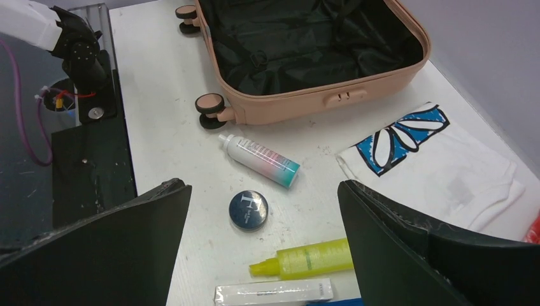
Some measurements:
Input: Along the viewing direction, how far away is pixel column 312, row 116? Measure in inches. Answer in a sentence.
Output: Measured from the camera, pixel column 312, row 116 is 22.3 inches away.
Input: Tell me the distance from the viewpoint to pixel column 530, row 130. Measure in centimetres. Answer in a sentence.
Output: Pixel column 530, row 130 has a depth from the camera of 52.9 centimetres.
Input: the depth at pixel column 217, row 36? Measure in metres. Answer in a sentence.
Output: The camera is separated from pixel column 217, row 36 by 0.627 metres.
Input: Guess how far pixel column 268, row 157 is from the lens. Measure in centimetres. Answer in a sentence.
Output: From where the picture was taken, pixel column 268, row 157 is about 46.8 centimetres away.
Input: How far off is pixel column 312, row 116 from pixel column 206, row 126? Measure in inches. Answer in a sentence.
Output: The Euclidean distance from pixel column 206, row 126 to pixel column 312, row 116 measures 8.5 inches.
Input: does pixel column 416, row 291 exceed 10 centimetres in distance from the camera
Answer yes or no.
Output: No
